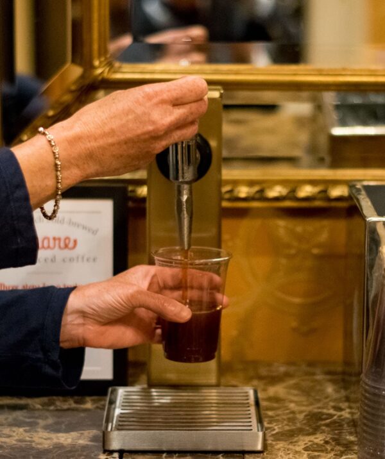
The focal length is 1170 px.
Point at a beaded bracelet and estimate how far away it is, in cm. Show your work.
Location: (57, 175)
Edges: (46, 129), (54, 217)
Span in pixels = sqrt((54 - 46)**2 + (217 - 129)**2) = 88 px
True span ~ 8.6 cm
Distance from the camera = focal length * true span / span in pixels = 1170 * 8.6 / 88 = 114.3 cm
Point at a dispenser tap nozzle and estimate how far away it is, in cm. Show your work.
Location: (184, 185)
Edges: (184, 140), (185, 249)
Span in pixels = sqrt((185 - 184)**2 + (249 - 140)**2) = 109 px
True span ~ 11.3 cm
Distance from the camera = focal length * true span / span in pixels = 1170 * 11.3 / 109 = 121.3 cm
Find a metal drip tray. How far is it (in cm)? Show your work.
Location: (182, 420)
Edges: (104, 418), (262, 420)
Span in pixels = sqrt((262 - 104)**2 + (420 - 418)**2) = 158 px
True span ~ 16.9 cm
Distance from the camera = focal length * true span / span in pixels = 1170 * 16.9 / 158 = 125.1 cm
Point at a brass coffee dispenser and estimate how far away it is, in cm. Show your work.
Location: (193, 380)
Edges: (180, 449), (211, 88)
Span in pixels = sqrt((211 - 180)**2 + (449 - 88)**2) = 362 px
True span ~ 40.0 cm
Distance from the camera = focal length * true span / span in pixels = 1170 * 40.0 / 362 = 129.3 cm
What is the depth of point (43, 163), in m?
1.129
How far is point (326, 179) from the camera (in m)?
1.457
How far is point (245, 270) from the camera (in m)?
1.490
